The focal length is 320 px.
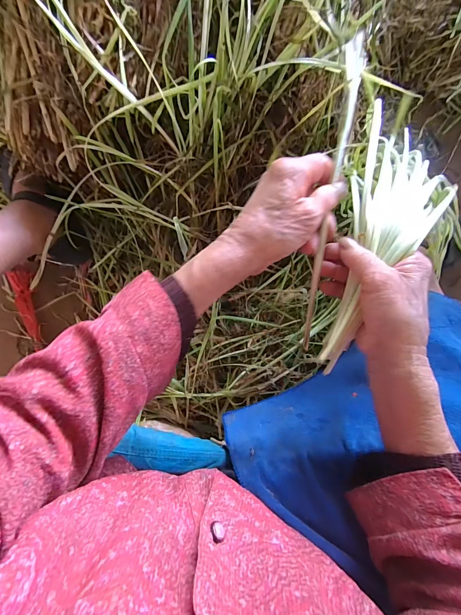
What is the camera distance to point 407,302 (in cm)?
22.7

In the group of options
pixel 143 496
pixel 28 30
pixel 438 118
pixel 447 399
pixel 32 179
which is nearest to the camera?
pixel 143 496

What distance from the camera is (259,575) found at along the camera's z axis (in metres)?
0.190

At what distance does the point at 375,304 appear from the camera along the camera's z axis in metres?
0.235

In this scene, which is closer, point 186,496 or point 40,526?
point 40,526

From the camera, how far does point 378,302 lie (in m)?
0.233

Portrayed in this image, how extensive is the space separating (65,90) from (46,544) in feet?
1.591

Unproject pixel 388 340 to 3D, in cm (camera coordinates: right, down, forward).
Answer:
(11.5, 2.5, 23.0)

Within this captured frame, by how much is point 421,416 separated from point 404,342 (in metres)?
0.053

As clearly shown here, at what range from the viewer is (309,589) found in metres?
0.184

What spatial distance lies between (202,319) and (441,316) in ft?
1.119

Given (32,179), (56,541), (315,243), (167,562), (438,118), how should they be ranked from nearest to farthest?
1. (56,541)
2. (167,562)
3. (315,243)
4. (32,179)
5. (438,118)

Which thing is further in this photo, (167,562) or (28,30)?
(28,30)

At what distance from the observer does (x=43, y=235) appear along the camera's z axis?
0.507 meters

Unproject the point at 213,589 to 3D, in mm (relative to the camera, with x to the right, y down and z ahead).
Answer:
(-9, 150, 169)

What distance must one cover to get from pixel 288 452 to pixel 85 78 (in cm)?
50.2

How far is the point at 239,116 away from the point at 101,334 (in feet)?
1.160

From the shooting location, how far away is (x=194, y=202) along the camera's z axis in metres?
0.481

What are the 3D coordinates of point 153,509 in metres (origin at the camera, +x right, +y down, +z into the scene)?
(-0.048, 0.128, 0.204)

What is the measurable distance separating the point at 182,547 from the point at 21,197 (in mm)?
522

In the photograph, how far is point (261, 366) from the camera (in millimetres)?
524

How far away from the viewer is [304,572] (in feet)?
0.642

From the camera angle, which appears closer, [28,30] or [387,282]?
[387,282]
